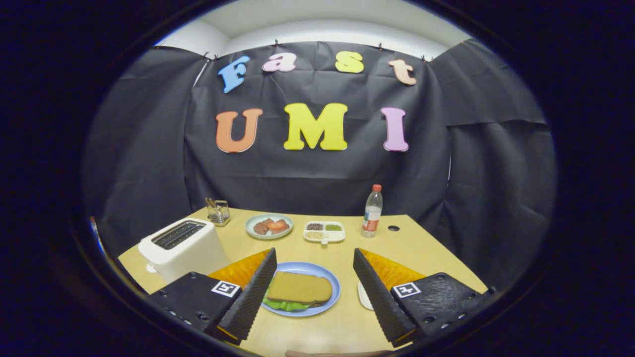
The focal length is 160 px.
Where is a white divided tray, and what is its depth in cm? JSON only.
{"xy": [323, 236], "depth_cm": 56.3}
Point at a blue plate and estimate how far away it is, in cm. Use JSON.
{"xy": [291, 267], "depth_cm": 35.8}
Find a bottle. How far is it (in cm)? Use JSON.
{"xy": [375, 200], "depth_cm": 55.1}
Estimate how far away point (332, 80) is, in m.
0.780
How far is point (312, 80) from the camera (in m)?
0.778
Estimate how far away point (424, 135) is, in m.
0.808
